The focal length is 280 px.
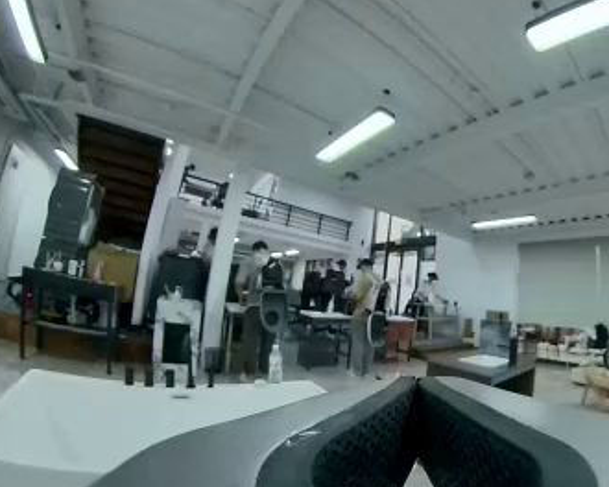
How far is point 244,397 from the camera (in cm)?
135.4

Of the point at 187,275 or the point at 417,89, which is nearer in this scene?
the point at 417,89

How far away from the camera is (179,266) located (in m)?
3.653

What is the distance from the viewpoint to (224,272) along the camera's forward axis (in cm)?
360.5

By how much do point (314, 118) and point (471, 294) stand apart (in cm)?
473.6

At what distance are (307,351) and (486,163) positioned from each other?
354.6cm

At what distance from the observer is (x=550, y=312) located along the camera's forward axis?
12.847 feet

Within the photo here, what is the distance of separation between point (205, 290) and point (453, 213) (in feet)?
13.619

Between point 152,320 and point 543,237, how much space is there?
657.8 cm

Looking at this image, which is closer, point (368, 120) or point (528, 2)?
point (528, 2)

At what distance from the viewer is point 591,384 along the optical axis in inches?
56.24

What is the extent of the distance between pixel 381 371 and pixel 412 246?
2930mm

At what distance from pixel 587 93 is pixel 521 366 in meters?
2.108

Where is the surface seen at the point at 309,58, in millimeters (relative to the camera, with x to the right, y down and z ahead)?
(-48, -1483, 2071)

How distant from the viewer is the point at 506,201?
139.72 inches

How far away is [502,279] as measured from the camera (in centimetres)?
460.8

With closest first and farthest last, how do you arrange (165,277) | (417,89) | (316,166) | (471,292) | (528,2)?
(528,2) < (417,89) < (165,277) < (316,166) < (471,292)

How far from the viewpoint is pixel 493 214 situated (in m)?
3.927

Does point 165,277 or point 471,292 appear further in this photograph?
point 471,292

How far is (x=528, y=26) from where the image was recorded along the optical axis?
3.018 ft

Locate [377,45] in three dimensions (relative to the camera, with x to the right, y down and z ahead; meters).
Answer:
(0.433, -1.461, 1.752)

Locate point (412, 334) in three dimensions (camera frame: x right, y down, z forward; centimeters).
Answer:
(173.2, 156.9, 431.2)

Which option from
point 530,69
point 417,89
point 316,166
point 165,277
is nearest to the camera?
point 530,69
